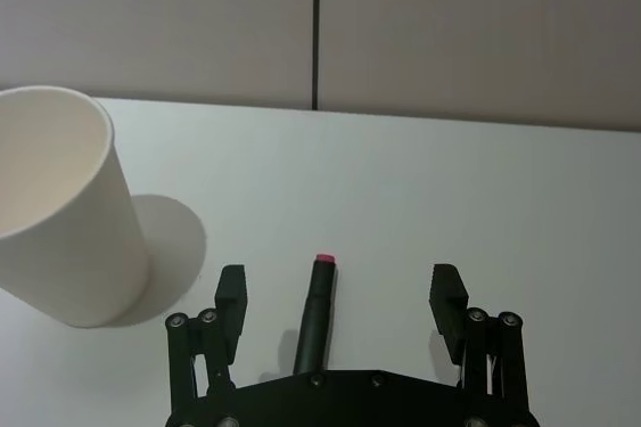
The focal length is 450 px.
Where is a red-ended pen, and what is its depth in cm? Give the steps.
Position in the image: (315, 310)
Endpoints: (303, 313), (333, 318)
Span in pixels = √((333 - 303)² + (318 - 313)²) = 30 px
Actual span ≈ 1.7 cm
Distance = focal length × actual span / span in pixels = 450 × 1.7 / 30 = 25.5 cm
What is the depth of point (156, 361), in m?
0.240
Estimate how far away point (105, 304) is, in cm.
22.8
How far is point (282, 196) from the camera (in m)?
0.311
